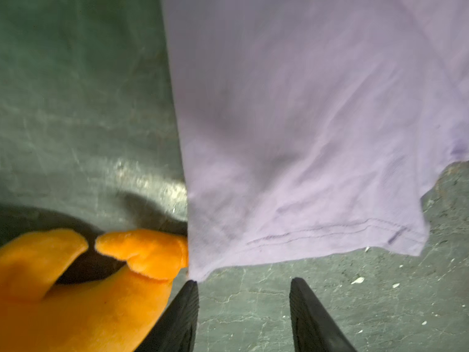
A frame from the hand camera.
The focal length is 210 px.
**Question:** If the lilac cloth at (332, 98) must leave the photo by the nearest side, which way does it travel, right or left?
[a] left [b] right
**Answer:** b

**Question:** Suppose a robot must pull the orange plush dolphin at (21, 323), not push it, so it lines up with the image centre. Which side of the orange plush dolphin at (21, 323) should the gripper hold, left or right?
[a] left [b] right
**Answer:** b

